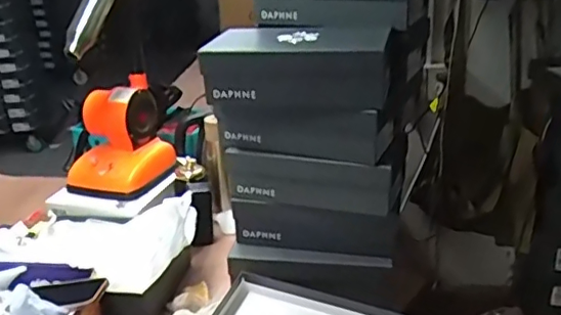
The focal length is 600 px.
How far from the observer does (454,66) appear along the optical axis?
1.281m

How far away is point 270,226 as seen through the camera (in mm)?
1079

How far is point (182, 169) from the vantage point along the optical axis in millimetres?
1307

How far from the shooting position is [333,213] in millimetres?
1024

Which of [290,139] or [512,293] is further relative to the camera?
[512,293]

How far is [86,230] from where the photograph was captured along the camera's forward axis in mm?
1130

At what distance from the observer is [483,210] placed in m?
1.422

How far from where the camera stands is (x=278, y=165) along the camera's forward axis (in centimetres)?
101.9

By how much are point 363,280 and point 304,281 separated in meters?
0.340

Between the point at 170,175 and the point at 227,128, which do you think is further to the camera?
the point at 170,175

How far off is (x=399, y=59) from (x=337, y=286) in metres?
0.425

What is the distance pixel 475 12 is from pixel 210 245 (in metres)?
0.714

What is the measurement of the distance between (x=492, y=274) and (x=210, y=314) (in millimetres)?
874

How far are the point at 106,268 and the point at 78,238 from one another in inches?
4.56

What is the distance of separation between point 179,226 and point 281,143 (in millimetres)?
224

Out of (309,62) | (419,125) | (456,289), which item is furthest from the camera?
(456,289)

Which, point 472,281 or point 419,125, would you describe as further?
point 472,281

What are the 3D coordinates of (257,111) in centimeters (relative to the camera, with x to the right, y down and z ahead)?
(-3.7, -7.4, 96.8)

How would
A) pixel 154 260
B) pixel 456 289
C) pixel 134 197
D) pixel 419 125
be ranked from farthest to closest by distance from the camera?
pixel 456 289, pixel 419 125, pixel 134 197, pixel 154 260

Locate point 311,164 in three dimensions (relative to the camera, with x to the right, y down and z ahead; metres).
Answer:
(0.052, 0.011, 0.998)

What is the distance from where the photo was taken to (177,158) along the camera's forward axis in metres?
1.362

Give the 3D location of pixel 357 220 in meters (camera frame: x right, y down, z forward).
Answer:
(0.132, 0.107, 1.021)

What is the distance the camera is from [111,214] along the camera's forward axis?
1199mm
